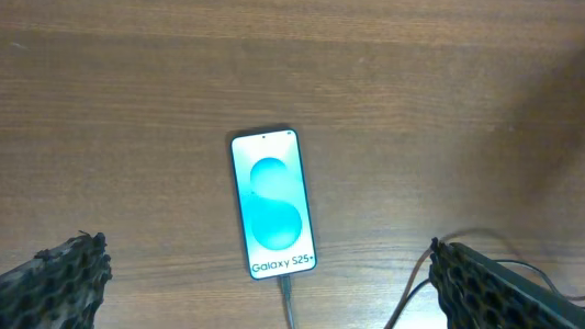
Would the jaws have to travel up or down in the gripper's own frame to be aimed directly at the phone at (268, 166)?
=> down
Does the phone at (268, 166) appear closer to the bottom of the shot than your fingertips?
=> no
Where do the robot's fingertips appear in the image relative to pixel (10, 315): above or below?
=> above
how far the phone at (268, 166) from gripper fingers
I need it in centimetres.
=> 29.8 centimetres
